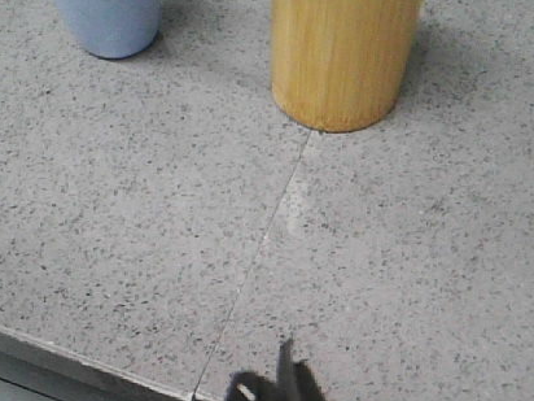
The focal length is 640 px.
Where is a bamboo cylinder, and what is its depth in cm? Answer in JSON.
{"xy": [345, 1], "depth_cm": 30.7}
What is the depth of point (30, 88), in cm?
40.6
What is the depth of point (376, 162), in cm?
37.2
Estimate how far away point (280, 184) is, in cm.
36.5
